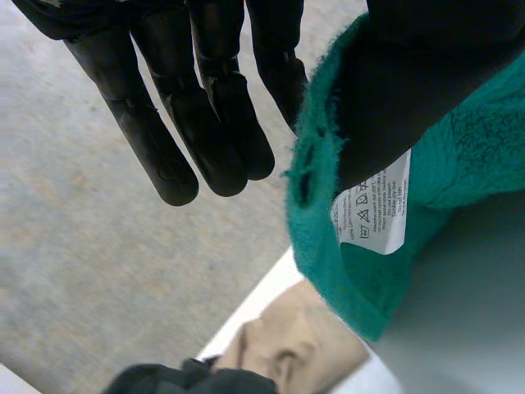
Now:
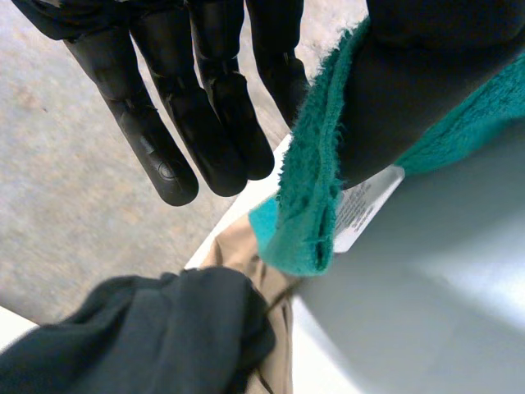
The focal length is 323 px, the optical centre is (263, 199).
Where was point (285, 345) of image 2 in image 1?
out of view
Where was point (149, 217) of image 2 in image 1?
[175, 293]
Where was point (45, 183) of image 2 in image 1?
[83, 256]
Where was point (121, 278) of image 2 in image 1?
[146, 365]
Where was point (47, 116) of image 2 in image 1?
[94, 195]
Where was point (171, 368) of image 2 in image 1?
out of view
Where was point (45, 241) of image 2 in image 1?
[74, 313]
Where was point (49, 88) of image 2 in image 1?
[100, 170]
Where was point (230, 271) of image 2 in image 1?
[257, 377]
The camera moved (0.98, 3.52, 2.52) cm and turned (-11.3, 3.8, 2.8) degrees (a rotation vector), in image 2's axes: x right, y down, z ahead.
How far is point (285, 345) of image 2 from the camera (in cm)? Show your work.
In image 1: out of view, so can't triangulate
Depth by eye ≈ 25.4 cm
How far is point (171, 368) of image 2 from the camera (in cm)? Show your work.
In image 1: out of view, so can't triangulate
Depth by eye ≈ 19.2 cm
